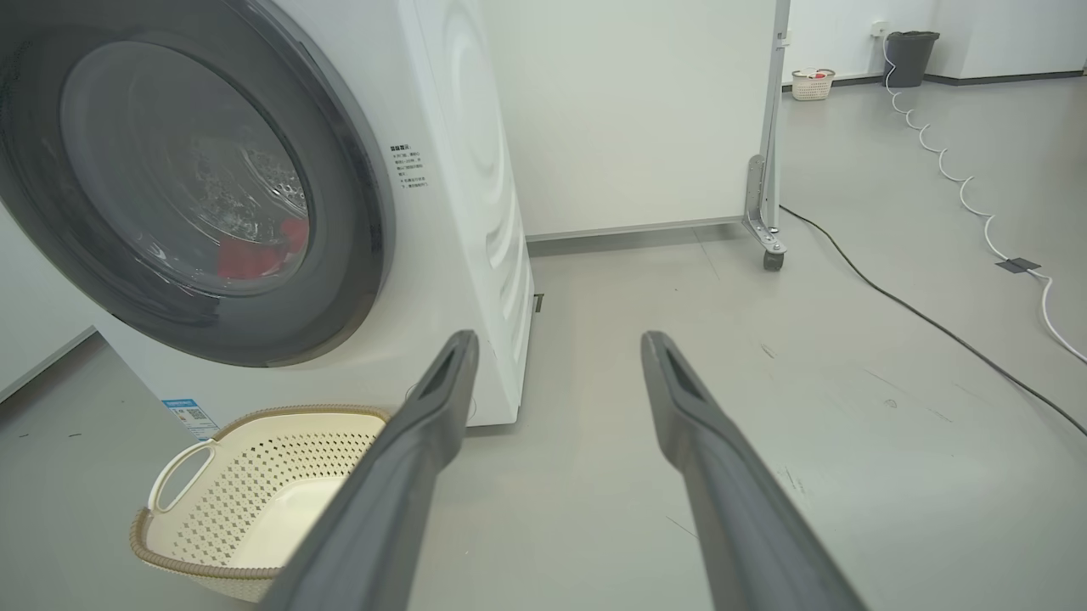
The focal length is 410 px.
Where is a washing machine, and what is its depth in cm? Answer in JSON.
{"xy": [235, 107], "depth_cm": 43.6}
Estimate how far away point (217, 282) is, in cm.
56.7
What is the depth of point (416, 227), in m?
0.473
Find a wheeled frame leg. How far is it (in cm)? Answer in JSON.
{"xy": [752, 206], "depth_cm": 101.5}
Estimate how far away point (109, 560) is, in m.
0.582
